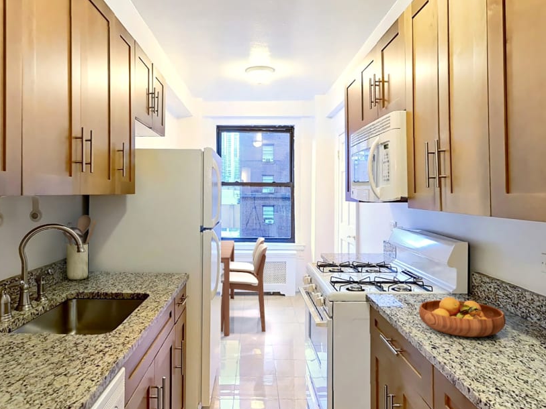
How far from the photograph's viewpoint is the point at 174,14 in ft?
8.60

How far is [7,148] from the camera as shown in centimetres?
105

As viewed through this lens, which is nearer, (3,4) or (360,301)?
(3,4)

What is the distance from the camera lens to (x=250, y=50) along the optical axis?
11.1 ft

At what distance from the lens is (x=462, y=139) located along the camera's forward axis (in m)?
1.51

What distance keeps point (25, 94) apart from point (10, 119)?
13 centimetres

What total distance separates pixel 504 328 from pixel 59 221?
216 cm

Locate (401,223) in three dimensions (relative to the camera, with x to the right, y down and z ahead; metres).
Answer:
(0.89, 0.13, 2.89)

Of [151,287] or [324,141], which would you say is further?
[324,141]

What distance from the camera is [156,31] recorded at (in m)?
2.90

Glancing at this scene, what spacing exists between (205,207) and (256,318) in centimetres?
237

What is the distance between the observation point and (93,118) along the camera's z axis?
5.37ft

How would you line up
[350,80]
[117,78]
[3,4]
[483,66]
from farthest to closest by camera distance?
[350,80] > [117,78] > [483,66] > [3,4]

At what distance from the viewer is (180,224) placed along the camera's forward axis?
2432mm

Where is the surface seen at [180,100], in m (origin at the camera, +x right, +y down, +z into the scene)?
(-0.98, -1.09, 4.13)

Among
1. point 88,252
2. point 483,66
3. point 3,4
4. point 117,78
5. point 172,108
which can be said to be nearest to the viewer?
point 3,4

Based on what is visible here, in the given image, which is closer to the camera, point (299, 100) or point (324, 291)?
point (324, 291)

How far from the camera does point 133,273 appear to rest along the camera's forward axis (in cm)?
239

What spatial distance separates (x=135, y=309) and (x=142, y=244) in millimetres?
646

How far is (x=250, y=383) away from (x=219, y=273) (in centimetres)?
88

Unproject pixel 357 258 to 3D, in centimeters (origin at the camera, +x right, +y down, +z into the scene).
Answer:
(60, 39, 294)

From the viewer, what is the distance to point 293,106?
17.5ft

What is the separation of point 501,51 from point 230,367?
111 inches
